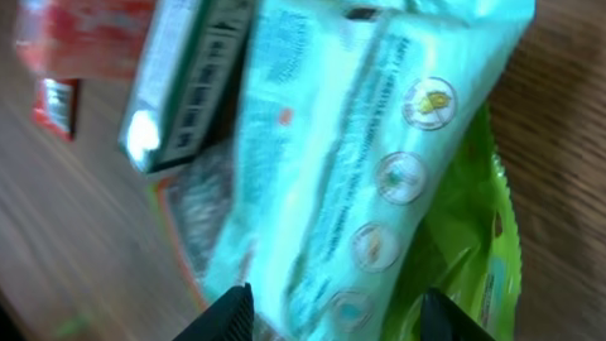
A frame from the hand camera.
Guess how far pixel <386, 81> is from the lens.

About 0.10 metres

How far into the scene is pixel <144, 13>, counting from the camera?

About 0.19 metres

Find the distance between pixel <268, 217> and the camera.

About 0.13 metres

